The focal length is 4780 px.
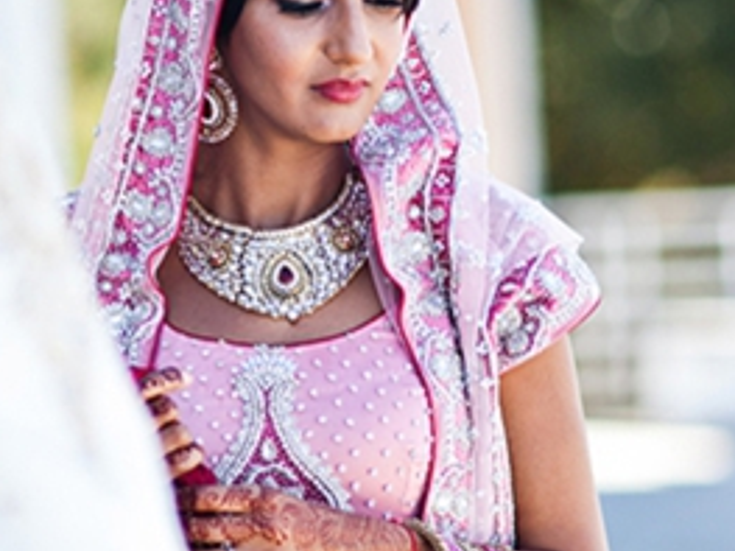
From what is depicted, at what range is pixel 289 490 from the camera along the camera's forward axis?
439 cm

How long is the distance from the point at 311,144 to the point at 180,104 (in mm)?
142

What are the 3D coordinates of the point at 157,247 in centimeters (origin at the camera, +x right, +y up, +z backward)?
(-20, 3, -462)

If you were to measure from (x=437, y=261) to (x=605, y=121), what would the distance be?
44510mm

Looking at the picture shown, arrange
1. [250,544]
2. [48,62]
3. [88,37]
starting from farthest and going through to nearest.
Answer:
[88,37] → [48,62] → [250,544]

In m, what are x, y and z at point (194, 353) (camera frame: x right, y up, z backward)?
(-0.16, -0.07, -4.50)

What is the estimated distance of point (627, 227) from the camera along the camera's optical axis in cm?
2869

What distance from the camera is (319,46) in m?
4.46

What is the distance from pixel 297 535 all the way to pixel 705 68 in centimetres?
4459

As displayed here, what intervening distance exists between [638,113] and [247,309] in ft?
146

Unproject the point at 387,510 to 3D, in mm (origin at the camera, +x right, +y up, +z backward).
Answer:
(18, -217, -4418)

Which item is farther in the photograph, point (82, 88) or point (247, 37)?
point (82, 88)

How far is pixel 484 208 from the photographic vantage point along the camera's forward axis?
472cm

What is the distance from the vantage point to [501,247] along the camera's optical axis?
15.3ft

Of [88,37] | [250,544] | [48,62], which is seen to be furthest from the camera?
[88,37]

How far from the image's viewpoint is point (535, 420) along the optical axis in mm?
4571

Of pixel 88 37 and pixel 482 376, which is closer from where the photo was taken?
pixel 482 376

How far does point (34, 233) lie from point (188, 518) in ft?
5.80

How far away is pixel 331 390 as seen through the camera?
14.6ft

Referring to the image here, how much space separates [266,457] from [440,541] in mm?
209

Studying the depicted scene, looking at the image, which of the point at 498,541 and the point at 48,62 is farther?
the point at 48,62

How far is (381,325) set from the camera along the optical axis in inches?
179

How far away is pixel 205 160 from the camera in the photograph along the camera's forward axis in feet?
15.8
